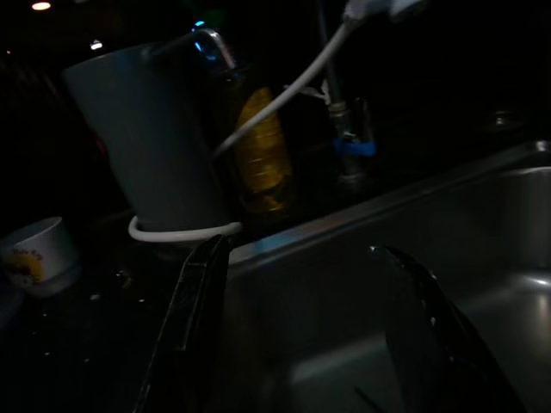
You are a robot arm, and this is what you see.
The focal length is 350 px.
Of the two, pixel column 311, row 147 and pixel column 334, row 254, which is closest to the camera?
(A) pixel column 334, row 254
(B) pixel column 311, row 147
A
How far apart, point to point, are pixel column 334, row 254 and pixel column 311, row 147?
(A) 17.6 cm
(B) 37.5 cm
A
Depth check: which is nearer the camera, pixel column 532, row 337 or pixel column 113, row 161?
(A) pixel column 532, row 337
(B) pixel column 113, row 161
B
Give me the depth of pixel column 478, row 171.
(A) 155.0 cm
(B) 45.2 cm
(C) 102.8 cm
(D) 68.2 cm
B
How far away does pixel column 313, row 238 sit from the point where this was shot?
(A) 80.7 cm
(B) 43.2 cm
B
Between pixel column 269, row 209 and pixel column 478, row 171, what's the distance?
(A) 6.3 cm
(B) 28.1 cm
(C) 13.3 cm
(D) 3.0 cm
B
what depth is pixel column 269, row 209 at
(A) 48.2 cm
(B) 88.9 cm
A
